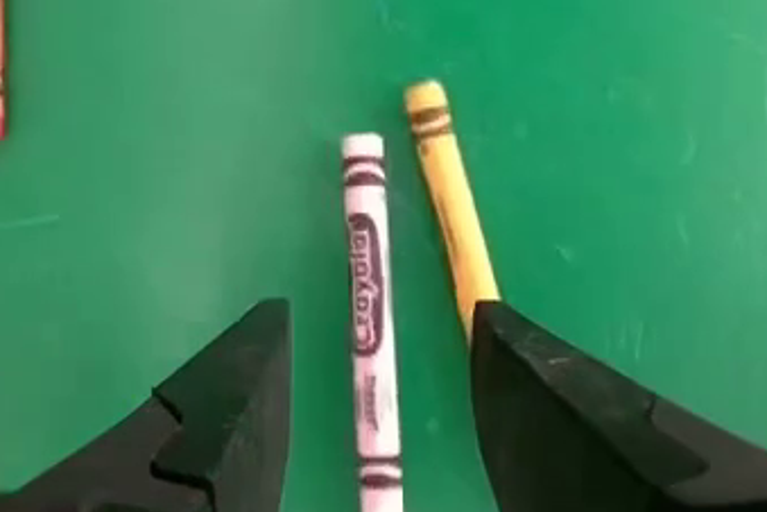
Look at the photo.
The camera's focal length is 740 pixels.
how far till the fingertips are even with the yellow-orange crayon located at (451, 211)
(Unit: centimeters) Reply in plain English.
Answer: 5.0 centimetres more.
Determine if the yellow-orange crayon located at (451, 211) is positioned left of the end effector.
Answer: no
How far left or right should I steer the arm to line up with the white crayon located at (367, 359)? (Unit: centimeters) Reply in plain English.
Answer: Best guess: 0.2 centimetres to the left.
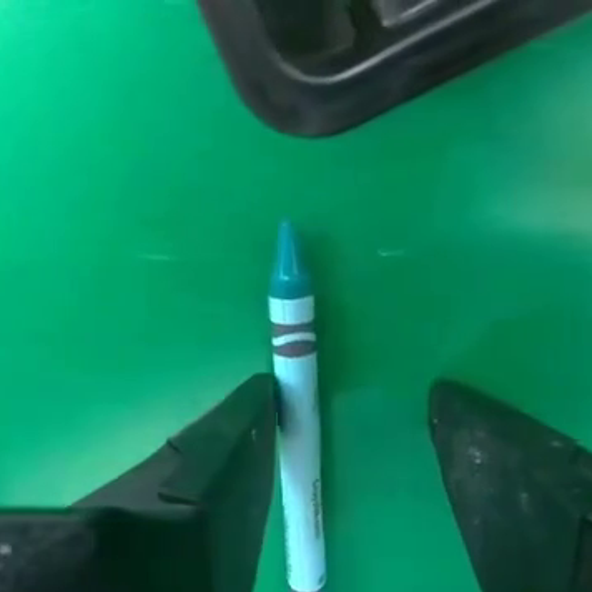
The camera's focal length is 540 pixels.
Determine if the teal crayon located at (295, 383) is positioned left of the end effector.
Answer: yes
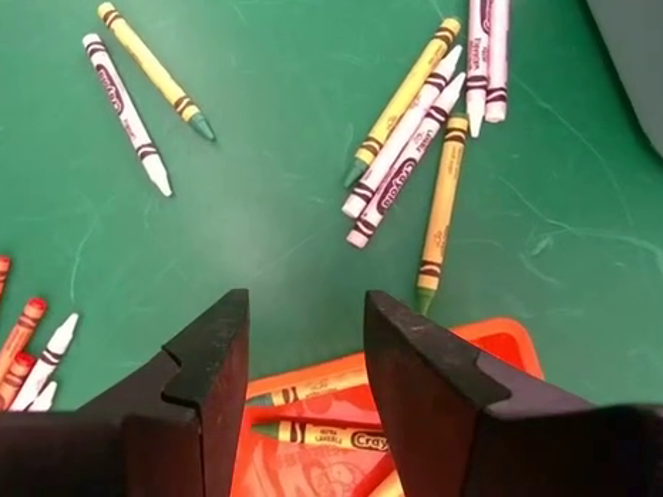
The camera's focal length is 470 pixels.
Determine if the orange tray located at (508, 341) is positioned left of the end effector.
Answer: no
